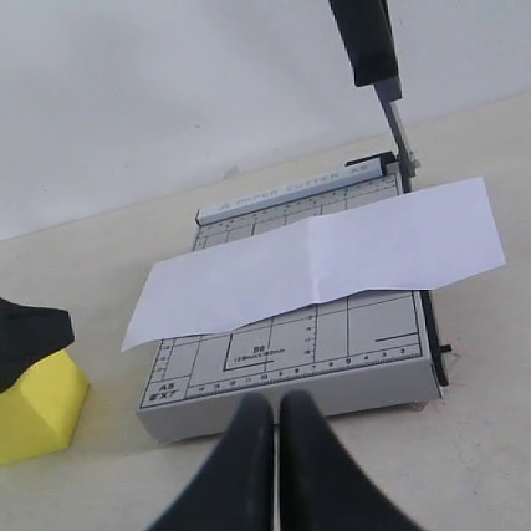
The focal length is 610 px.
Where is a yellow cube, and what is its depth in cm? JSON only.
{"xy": [26, 422], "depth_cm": 40.0}
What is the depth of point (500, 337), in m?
0.360
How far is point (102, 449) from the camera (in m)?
0.409
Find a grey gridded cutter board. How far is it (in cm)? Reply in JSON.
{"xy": [356, 351], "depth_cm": 33.9}
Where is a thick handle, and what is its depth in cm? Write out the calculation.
Pixel: (364, 21)
Endpoints: (345, 43), (390, 34)
Size in pixels = sqrt((390 - 345)^2 + (43 - 34)^2) = 46 px
Actual size: about 2.0 cm
Depth = focal length * actual size / size in pixels = 610 * 2.0 / 46 = 26.5 cm
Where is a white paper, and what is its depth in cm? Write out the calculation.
Pixel: (428, 239)
Endpoints: (134, 311), (494, 223)
Size in pixels = sqrt((494 - 134)^2 + (311 - 223)^2) = 371 px
Actual size: about 26.1 cm
Depth = focal length * actual size / size in pixels = 610 * 26.1 / 371 = 42.9 cm
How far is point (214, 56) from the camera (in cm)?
59.5
